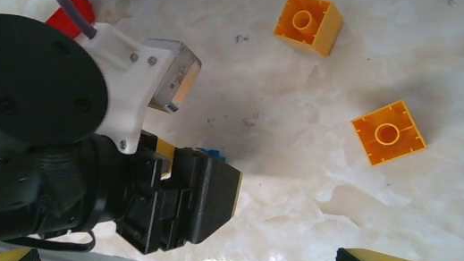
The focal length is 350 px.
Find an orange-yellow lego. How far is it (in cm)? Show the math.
Pixel: (388, 133)
Edge pixels: (379, 110), (398, 157)
Apparent size = √((398 − 379)² + (157 − 110)²) = 51 px
True size ≈ 3.0 cm
Depth = focal length × true size ÷ apparent size = 350 × 3.0 ÷ 51 = 20.6 cm
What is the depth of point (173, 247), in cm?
22.2
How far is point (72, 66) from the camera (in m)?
0.135
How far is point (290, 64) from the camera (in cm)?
28.6
